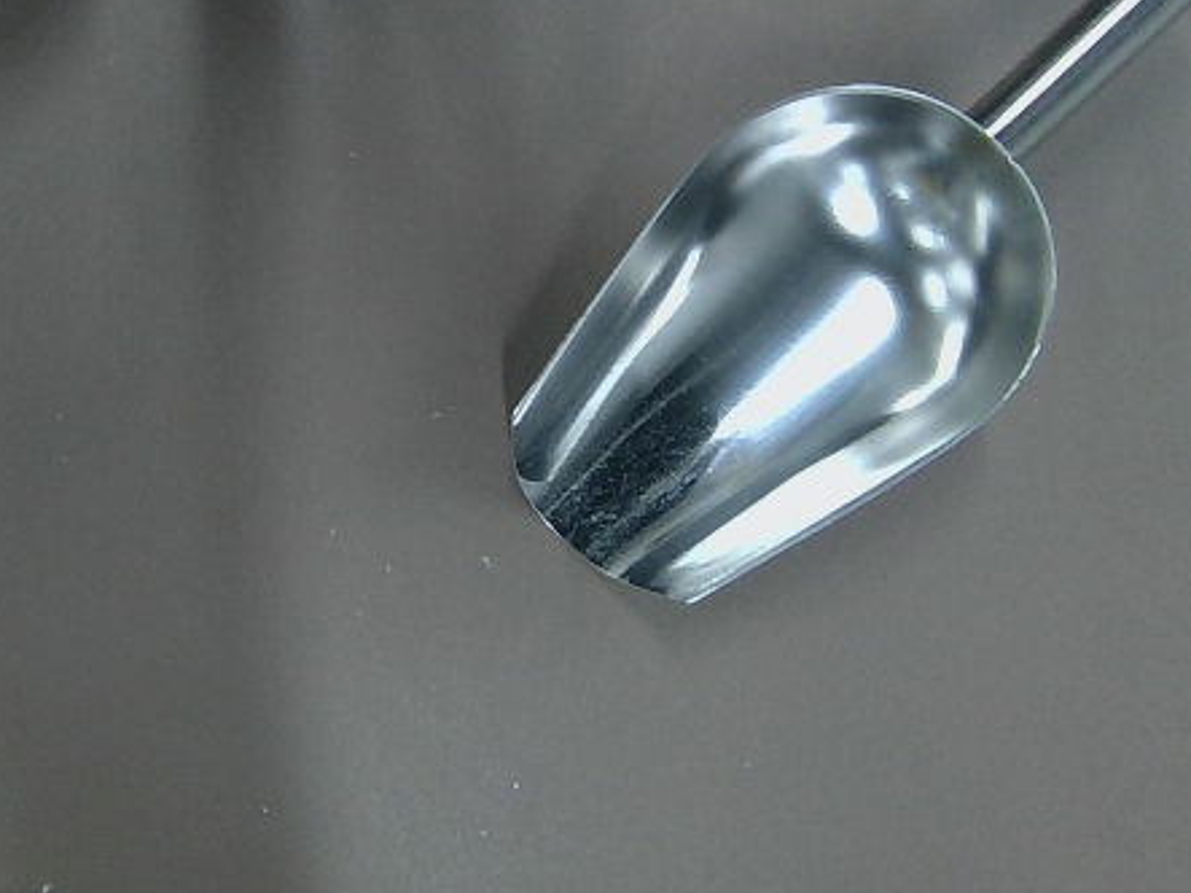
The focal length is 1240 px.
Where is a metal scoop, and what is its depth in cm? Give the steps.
Position in the image: (829, 305)
Opposite edges: (840, 86), (1023, 371)
Size in the image = √((1023 - 840)² + (371 - 86)²) = 339 px
Physical size ≈ 8.6 cm
Depth = focal length × physical size / size in the image = 1240 × 8.6 / 339 = 31.5 cm
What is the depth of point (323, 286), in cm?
35.0
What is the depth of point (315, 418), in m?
0.349
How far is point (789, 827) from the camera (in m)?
0.349
